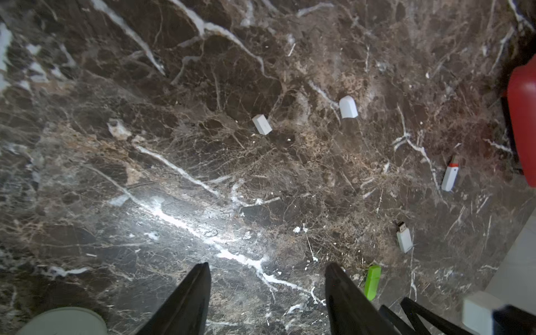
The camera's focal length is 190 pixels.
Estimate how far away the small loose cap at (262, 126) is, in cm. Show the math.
Actual size ≈ 1.9 cm
Edge pixels: (256, 115), (267, 134)
Apparent size = sqrt((267 - 256)^2 + (134 - 115)^2) = 22 px
Depth = focal length * actual size / apparent size = 190 * 1.9 / 22 = 16.4 cm
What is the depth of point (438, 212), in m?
0.325
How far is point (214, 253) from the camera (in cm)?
20.2
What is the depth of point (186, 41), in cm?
15.1
